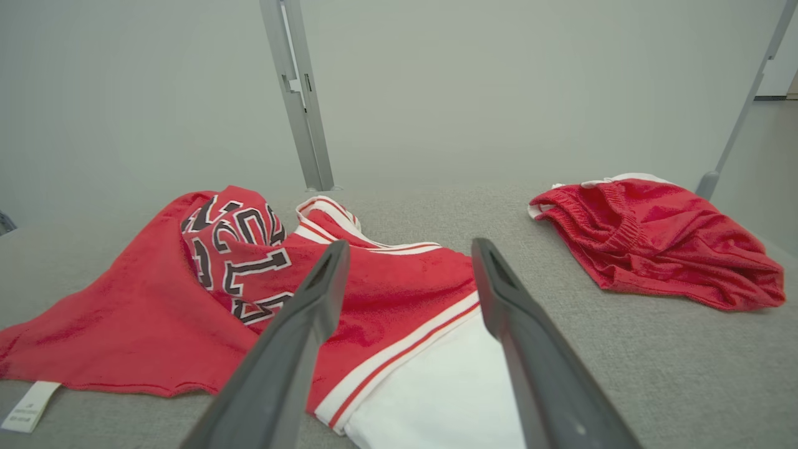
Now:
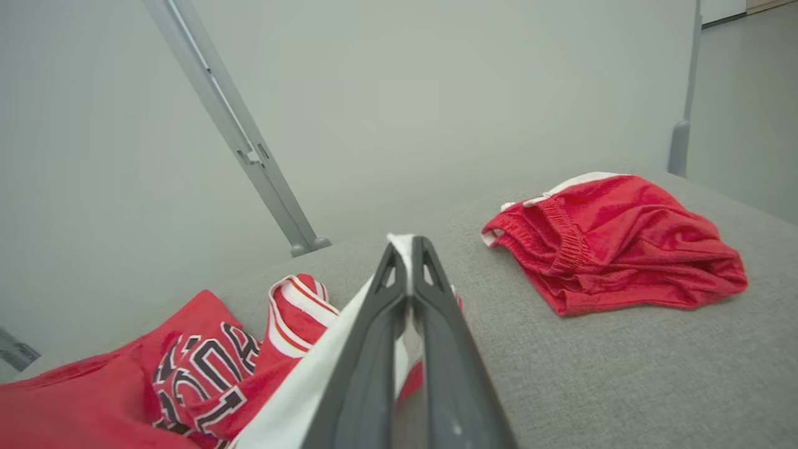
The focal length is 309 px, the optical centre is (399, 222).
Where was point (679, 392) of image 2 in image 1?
[712, 375]
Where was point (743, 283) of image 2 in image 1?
[781, 299]
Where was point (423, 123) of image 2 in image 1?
[471, 100]
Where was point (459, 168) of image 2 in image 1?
[492, 155]
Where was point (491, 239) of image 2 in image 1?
[537, 212]
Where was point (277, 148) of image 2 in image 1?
[322, 82]
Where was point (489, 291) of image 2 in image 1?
[531, 255]
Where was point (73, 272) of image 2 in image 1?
[76, 153]
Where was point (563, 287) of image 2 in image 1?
[611, 264]
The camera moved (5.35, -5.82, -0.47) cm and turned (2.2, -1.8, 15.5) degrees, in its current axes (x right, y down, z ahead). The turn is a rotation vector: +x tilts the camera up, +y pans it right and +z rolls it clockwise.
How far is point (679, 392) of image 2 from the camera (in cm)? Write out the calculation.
Match in image 1: (712, 375)
Lens distortion: too large to triangulate
Estimated depth ≈ 18.4 cm
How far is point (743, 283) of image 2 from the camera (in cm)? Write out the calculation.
Match in image 1: (781, 299)
Lens distortion: too large to triangulate
Estimated depth ≈ 21.4 cm
